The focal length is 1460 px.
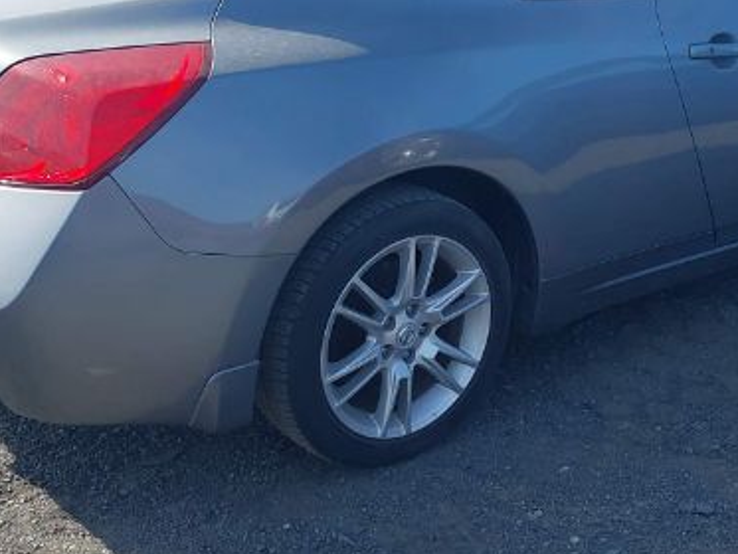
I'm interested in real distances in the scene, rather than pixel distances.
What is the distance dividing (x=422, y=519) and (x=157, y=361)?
0.74 m

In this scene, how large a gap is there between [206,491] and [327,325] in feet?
1.74

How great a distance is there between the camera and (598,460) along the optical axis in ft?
12.2

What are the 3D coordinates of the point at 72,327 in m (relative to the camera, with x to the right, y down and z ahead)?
(-0.62, 0.10, 3.14)

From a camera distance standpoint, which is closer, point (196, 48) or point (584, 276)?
point (196, 48)

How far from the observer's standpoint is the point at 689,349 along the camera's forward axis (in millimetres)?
4364

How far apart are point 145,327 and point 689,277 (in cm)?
181

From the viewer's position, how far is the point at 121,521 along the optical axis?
3487 millimetres

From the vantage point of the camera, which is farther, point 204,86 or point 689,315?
point 689,315

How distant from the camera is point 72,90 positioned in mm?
3148

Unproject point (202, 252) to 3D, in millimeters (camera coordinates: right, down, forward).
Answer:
(-358, -55, 3189)

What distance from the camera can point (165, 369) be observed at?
327 centimetres

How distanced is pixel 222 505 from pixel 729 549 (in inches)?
46.6

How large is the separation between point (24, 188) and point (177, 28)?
0.49m

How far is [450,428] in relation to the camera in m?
3.79

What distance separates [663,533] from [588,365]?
95 centimetres

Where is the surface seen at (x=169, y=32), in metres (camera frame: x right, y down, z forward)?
(-0.45, -0.55, 3.27)

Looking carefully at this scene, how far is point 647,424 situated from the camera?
154 inches

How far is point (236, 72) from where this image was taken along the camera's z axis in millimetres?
3252

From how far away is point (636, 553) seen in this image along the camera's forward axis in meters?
3.31
